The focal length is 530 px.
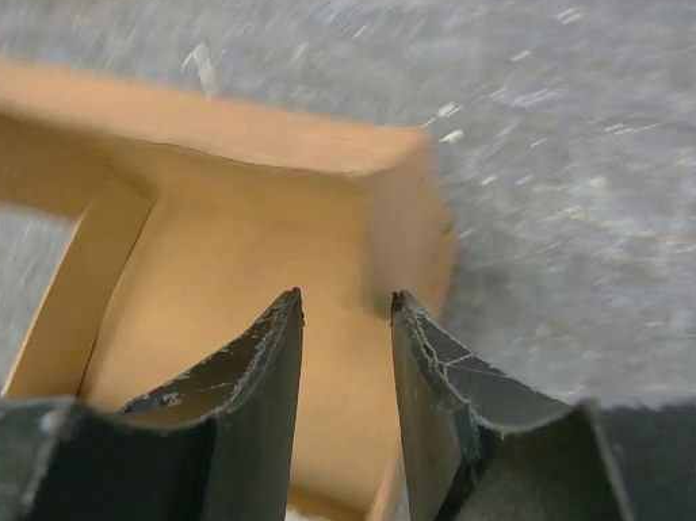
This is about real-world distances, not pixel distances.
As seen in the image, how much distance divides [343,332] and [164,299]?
0.14 meters

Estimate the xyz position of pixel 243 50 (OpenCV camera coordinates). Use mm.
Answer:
(-95, -190, 472)

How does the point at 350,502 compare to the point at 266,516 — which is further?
the point at 350,502

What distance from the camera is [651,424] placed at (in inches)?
1.33

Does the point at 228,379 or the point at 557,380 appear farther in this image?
the point at 557,380

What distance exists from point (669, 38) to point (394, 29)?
216 mm

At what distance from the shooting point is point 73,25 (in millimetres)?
524

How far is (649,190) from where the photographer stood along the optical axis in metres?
0.37

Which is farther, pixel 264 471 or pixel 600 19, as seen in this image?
pixel 600 19

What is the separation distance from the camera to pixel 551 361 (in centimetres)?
34.8

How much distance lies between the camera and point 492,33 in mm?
428

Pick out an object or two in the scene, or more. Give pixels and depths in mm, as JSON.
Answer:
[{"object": "box", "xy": [217, 256], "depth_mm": 402}]

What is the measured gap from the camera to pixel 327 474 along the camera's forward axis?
35.0 centimetres

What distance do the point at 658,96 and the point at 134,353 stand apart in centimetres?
43.6

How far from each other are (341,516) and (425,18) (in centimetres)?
38.9

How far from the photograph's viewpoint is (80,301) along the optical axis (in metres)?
0.38

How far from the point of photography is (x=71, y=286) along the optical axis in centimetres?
36.7

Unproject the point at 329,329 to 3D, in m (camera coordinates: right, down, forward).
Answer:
(-0.013, 0.048, 0.372)
